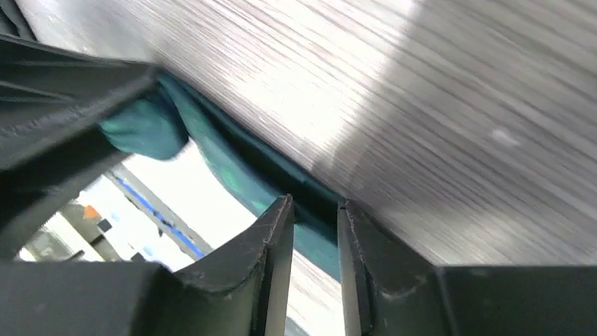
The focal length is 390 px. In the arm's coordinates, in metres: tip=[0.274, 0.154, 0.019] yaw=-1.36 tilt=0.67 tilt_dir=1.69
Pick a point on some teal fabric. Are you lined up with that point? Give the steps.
Teal fabric: at (153, 128)
Spot straight below the gripper: (325, 195)
Offset right in the image ≈ -0.085 m
Offset up in the image ≈ 0.000 m
Image right, in the arm's axes = (cos(yaw), sin(yaw)) = (cos(-1.36), sin(-1.36)) = (0.209, -0.978)
Image up, in the arm's axes = (-sin(yaw), cos(yaw)) = (0.978, 0.209)
Move = offset right · image right + offset up · image up = -0.085 · (0.209, -0.978) + 0.000 · (0.978, 0.209) = (-0.018, 0.083) m
New position = tip + move = (0.274, 0.154) + (-0.018, 0.083) = (0.256, 0.237) m
Length of the move = √((-0.018)² + 0.083²) = 0.085 m
Lined up (within 0.02 m)? 0.085 ≥ 0.02, so no
